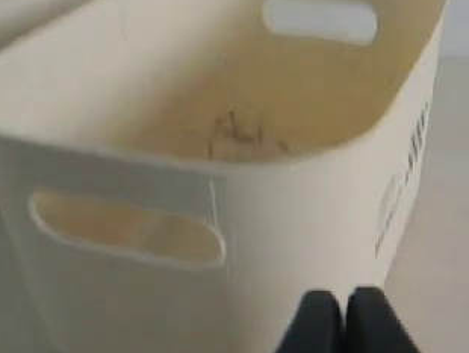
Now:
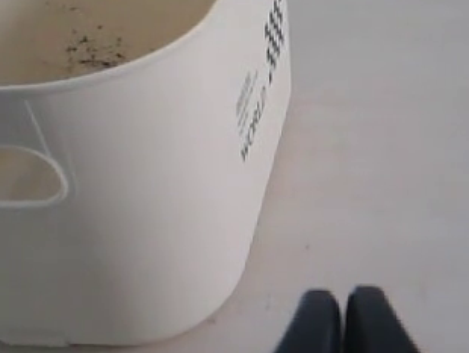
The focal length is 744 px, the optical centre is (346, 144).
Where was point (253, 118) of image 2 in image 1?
[388, 215]
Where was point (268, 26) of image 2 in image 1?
[414, 134]
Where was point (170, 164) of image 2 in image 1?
[315, 253]
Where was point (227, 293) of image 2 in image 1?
out of view
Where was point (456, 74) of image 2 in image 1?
out of view
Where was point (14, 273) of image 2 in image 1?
[154, 328]
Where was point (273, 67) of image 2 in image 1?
[410, 169]
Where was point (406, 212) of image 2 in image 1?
out of view
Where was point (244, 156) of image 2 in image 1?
[377, 249]
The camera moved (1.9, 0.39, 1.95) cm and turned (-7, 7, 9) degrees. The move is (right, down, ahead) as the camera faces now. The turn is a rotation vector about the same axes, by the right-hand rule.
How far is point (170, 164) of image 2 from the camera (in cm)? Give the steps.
Same point in image 1: (315, 253)
Lens distortion: small
Corrected for the turn = (315, 253) rotated by (7, -7, -9) degrees = (235, 173)
Shift in x = 235 − 170 = 65 px
Pixels from centre = 235 − 346 = -111 px
Depth = (focal length × move right − pixels from centre × move ahead) / shift = (744 × 1.9 − (-111) × 1.95) / 65 = (1413.6 − (-216.45)) / 65 = 1630.05 / 65 = 25.1 cm
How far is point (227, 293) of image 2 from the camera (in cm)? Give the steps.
Same point in image 1: out of view, so can't triangulate
Depth by eye ≈ 32.1 cm
